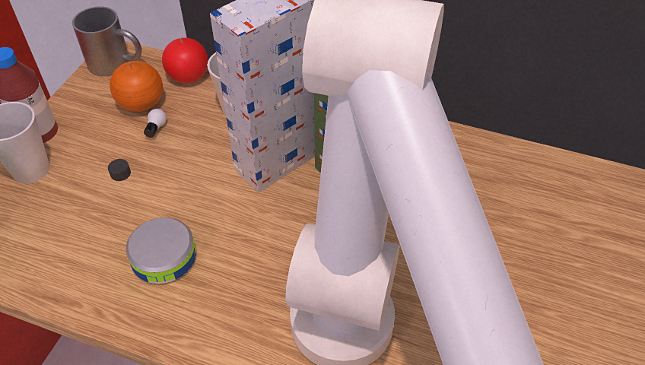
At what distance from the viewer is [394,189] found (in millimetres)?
521

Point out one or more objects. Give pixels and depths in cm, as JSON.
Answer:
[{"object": "cap", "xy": [119, 169], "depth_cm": 93.5}, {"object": "can", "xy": [161, 250], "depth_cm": 82.3}]

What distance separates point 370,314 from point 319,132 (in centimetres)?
30.4

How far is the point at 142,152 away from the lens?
980 millimetres

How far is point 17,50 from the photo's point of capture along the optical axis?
125.5cm

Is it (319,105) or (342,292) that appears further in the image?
(319,105)

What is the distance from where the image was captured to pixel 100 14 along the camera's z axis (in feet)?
3.535

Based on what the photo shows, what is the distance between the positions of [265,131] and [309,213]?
133 mm

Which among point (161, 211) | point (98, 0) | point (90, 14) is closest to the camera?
point (161, 211)

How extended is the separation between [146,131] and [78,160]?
0.349 ft

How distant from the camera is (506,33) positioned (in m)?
1.168

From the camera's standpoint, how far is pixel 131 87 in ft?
3.221

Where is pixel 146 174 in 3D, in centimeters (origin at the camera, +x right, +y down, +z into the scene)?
(-25.5, -1.2, 95.1)

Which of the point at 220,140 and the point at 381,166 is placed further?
the point at 220,140

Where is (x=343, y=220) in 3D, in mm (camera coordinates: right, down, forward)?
(20, 37, 630)

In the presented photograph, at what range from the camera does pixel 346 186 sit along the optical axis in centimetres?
60.9

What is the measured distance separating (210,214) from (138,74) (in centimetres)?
25.5

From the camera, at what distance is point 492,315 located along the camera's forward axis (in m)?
0.485
